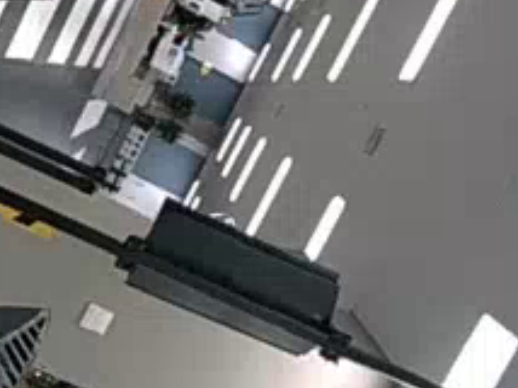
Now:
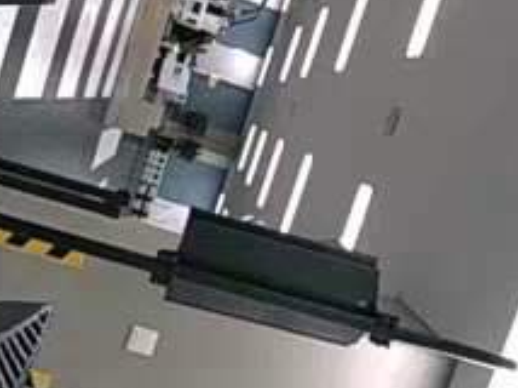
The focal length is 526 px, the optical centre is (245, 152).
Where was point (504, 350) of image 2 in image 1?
[446, 381]
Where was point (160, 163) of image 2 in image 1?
[140, 141]
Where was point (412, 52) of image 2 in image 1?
[405, 75]
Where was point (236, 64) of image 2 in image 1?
[231, 55]
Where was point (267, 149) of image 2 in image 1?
[248, 144]
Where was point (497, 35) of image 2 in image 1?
[490, 74]
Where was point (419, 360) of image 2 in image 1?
[364, 377]
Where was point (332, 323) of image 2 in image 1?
[286, 332]
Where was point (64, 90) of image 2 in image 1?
[56, 56]
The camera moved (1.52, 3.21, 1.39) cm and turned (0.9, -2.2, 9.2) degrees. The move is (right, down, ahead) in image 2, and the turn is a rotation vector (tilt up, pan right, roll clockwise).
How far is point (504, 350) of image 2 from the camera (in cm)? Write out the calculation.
Match in image 1: (446, 381)
Lens distortion: small
Without the rotation = (446, 381) rotated by (-0.9, 2.2, -9.2) degrees = (507, 357)
Shift in y = 357 − 350 = 7 px, too small to triangulate
Estimated depth ≈ 226.1 cm
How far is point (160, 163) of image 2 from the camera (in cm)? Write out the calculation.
Match in image 1: (140, 141)
Lens distortion: small
Without the rotation = (140, 141) rotated by (-0.9, 2.2, -9.2) degrees = (161, 164)
Shift in x = 161 − 160 = 1 px, too small to triangulate
Estimated depth ≈ 1203.8 cm
